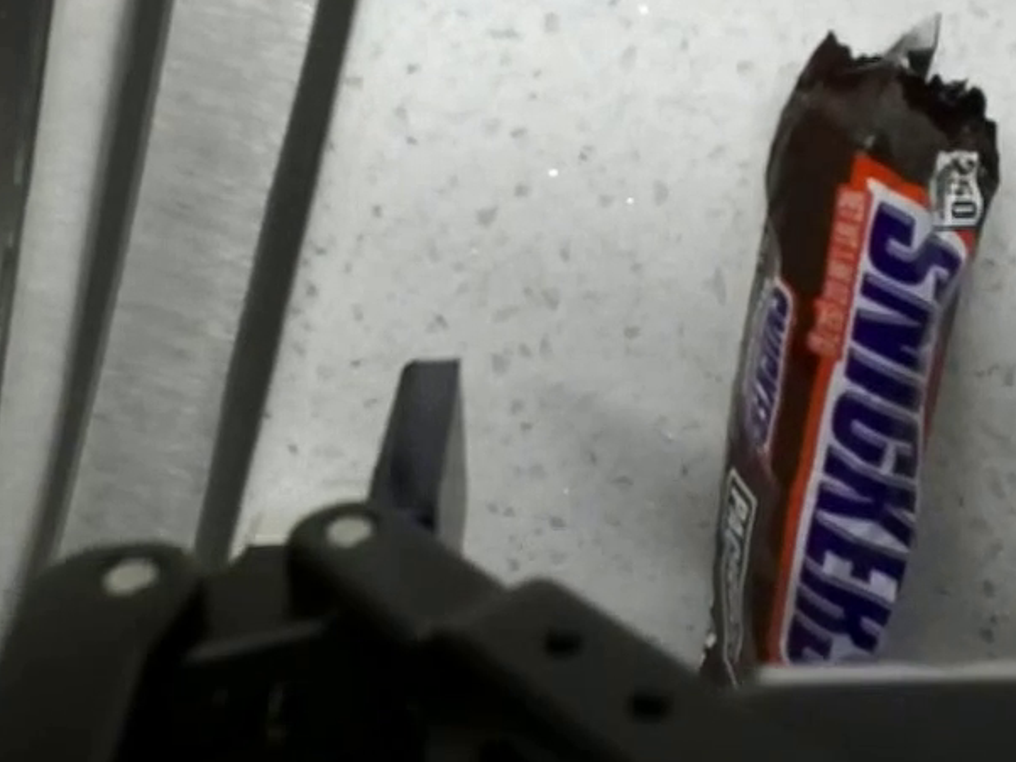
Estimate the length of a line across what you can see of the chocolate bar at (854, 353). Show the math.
True size ~ 2.9 cm
Edges: (745, 337), (940, 366)
Apparent size = sqrt((940 - 745)**2 + (366 - 337)**2) = 197 px
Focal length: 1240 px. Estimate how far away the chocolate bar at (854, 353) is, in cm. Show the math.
Distance = focal length * true size / apparent size = 1240 * 2.9 / 197 = 18.3 cm
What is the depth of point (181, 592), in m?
0.107
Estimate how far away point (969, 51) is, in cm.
19.0
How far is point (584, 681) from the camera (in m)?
0.089
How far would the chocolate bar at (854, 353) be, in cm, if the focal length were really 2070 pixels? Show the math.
Distance = focal length * true size / apparent size = 2070 * 2.9 / 197 = 30.5 cm
